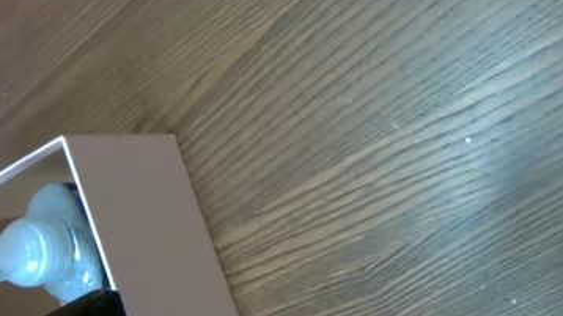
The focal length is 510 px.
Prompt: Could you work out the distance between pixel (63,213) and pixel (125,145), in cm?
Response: Approximately 6.3 cm

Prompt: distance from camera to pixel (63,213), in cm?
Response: Approximately 35.2 cm

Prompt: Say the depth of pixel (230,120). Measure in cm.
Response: Approximately 41.3 cm

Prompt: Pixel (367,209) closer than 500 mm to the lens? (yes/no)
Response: Yes

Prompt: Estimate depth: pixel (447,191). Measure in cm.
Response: Approximately 33.0 cm

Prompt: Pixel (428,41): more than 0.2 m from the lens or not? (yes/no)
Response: Yes

